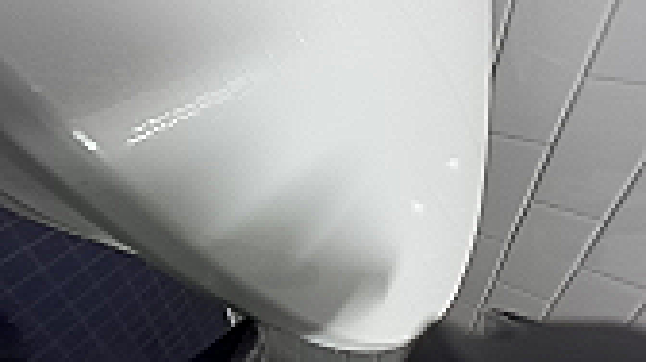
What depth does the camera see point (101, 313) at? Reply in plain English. Seen from the camera, point (101, 313) lies at a depth of 70.7 cm.
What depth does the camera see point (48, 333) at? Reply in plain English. Seen from the camera, point (48, 333) lies at a depth of 61.9 cm.
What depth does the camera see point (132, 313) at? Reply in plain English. Seen from the camera, point (132, 313) lies at a depth of 77.5 cm.
